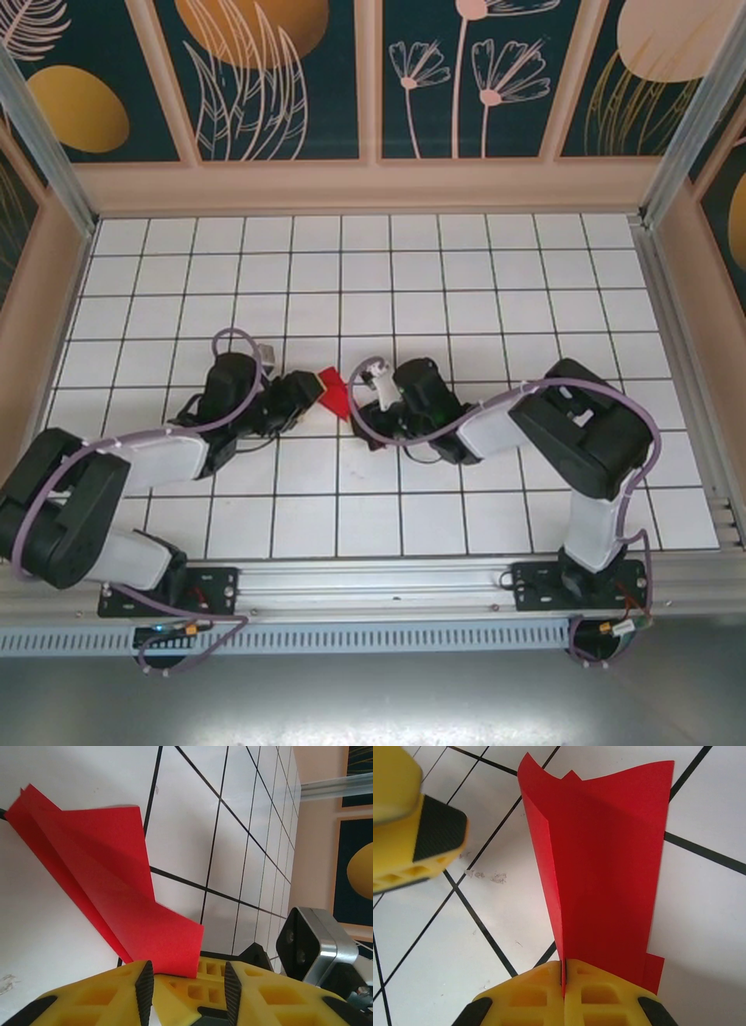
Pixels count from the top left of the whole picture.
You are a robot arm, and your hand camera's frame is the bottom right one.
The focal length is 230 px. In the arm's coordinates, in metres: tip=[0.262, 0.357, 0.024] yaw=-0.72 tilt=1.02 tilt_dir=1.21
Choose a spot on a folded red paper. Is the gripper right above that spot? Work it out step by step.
Folded red paper: pixel (606, 863)
Where the gripper would land: (579, 976)
Offset right in the image ≈ 0.021 m
Offset up in the image ≈ 0.050 m
Image right, in the arm's axes = (cos(yaw), sin(yaw)) = (cos(-0.72), sin(-0.72)) = (0.752, -0.659)
Image up, in the arm's axes = (-sin(yaw), cos(yaw)) = (0.659, 0.752)
Move = offset right · image right + offset up · image up = 0.021 · (0.752, -0.659) + 0.050 · (0.659, 0.752) = (0.049, 0.024) m
New position = tip + move = (0.262, 0.357) + (0.049, 0.024) = (0.311, 0.381) m
Distance to move = √(0.049² + 0.024²) = 0.055 m
Lined up (within 0.02 m)? 0.055 ≥ 0.02, so no
